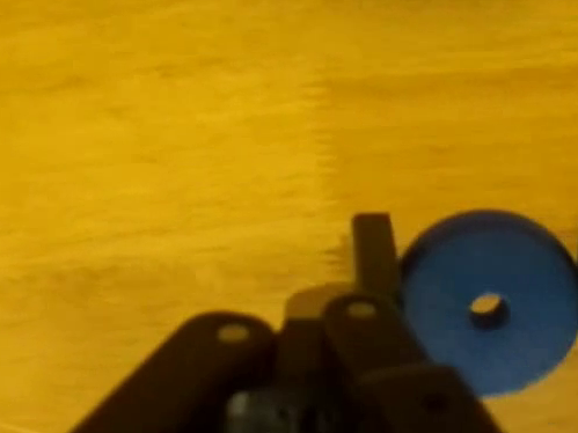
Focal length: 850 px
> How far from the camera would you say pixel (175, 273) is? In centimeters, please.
approximately 25.0 cm
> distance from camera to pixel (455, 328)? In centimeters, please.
approximately 15.9 cm
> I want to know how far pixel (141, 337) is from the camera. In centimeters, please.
approximately 25.9 cm
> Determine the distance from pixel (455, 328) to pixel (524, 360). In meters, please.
approximately 0.015 m
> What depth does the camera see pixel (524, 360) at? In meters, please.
approximately 0.160 m
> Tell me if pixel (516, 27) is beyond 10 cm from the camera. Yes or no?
yes
